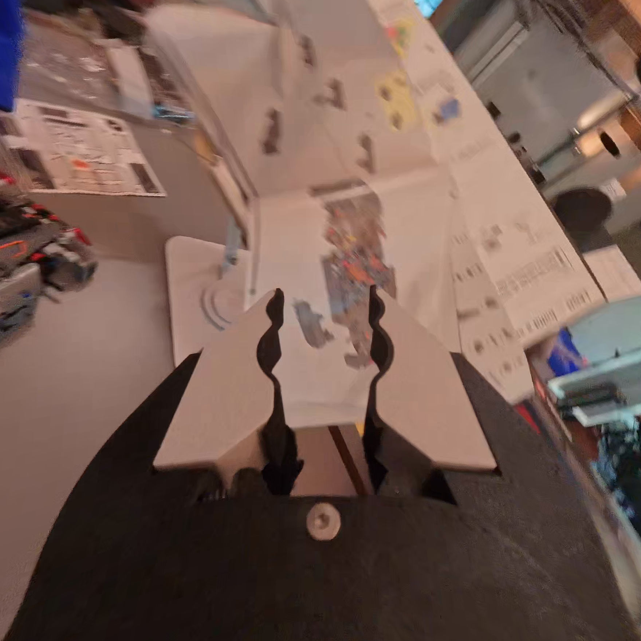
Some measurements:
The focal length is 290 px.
Query: What's the distance to the spot at (156,410) from the camera position, in centimetres?
Result: 7.4 centimetres, roughly.
Query: Of the spot at (435,35) and the spot at (285,332), which lies nearer to the camera?
Result: The spot at (285,332) is closer.
Query: I want to know how far the spot at (36,235) is from the camera. Use centimetres.
Result: It's about 28.8 centimetres away.
Query: Distance from the spot at (435,35) to the spot at (539,343), in centimetres?
Result: Roughly 127.8 centimetres.
Query: Distance of the spot at (620,20) from camera < 800 centimetres?
Result: Yes.
Query: how far is the spot at (156,410) from the spot at (36,235) in real life
Use centimetres.
Result: About 33.3 centimetres, straight-line.
Query: Judge whether the spot at (539,343) lies more than 80 centimetres away from the camera.
Result: Yes.
Query: Camera-to-spot at (492,149) range, in centimetres?
Result: I'd estimate 32.1 centimetres.
